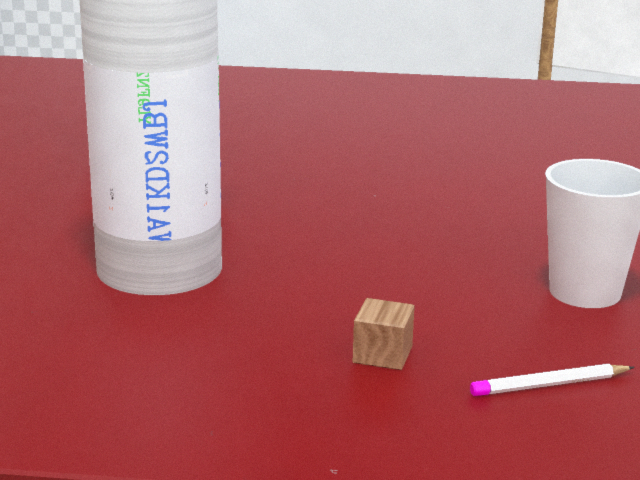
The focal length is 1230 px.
Of pixel column 628, row 151 and the block at column 383, row 333, the one with the larger depth is pixel column 628, row 151.
distance from the cup at column 591, row 229 to the block at column 383, row 333 is roughly 16 centimetres
Going straight from the pencil at column 546, row 379 to pixel column 392, row 342 covers 9 centimetres.
Looking through the camera, the pencil at column 546, row 379 is about 73 centimetres away.
Along the camera's viewing axis, the cup at column 591, row 229 is 79 centimetres out.
